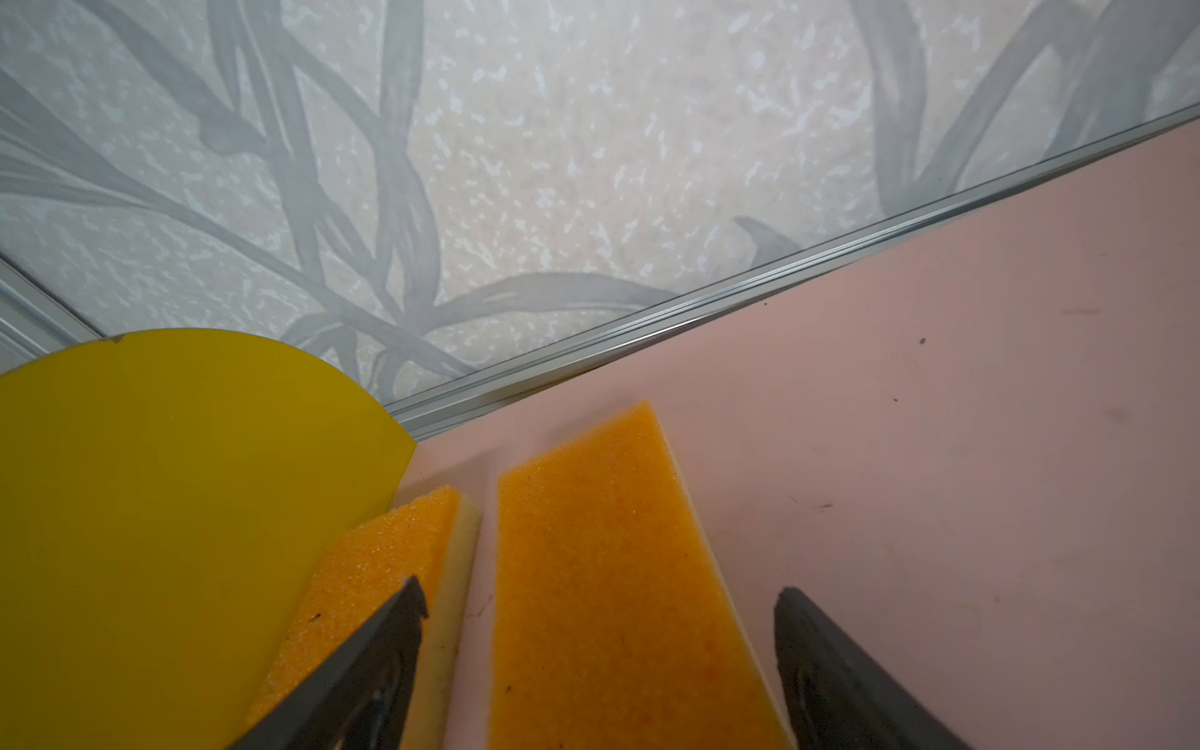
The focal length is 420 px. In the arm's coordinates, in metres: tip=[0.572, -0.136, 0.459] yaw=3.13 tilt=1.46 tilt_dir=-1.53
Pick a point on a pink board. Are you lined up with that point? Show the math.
Pink board: pixel (931, 425)
Where the gripper would land if lowered straight down: (654, 691)
Offset right in the picture ≈ 0.099 m
Offset up in the picture ≈ 0.049 m
Picture right, in the arm's axes = (cos(yaw), sin(yaw)) = (cos(3.13), sin(3.13)) = (-1.000, 0.012)
Picture up, in the arm's axes = (-sin(yaw), cos(yaw)) = (-0.012, -1.000)
Move = offset right · picture right + offset up · picture up = 0.099 · (-1.000, 0.012) + 0.049 · (-0.012, -1.000) = (-0.100, -0.048) m
New position = tip + move = (0.572, -0.136) + (-0.100, -0.048) = (0.472, -0.184) m
Distance to move = √((-0.100)² + (-0.048)²) = 0.111 m
Lined up (within 0.02 m)? 0.111 ≥ 0.02, so no
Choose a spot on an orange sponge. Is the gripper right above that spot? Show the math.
Orange sponge: pixel (419, 540)
Where the gripper would land if lowered straight down: (654, 691)
Offset right in the picture ≈ -0.086 m
Offset up in the picture ≈ 0.058 m
Picture right, in the arm's axes = (cos(yaw), sin(yaw)) = (cos(3.13), sin(3.13)) = (-1.000, 0.012)
Picture up, in the arm's axes = (-sin(yaw), cos(yaw)) = (-0.012, -1.000)
Move = offset right · picture right + offset up · picture up = -0.086 · (-1.000, 0.012) + 0.058 · (-0.012, -1.000) = (0.085, -0.059) m
New position = tip + move = (0.572, -0.136) + (0.085, -0.059) = (0.657, -0.195) m
Distance to move = √(0.085² + (-0.059)²) = 0.103 m
Lined up (within 0.02 m)? 0.103 ≥ 0.02, so no
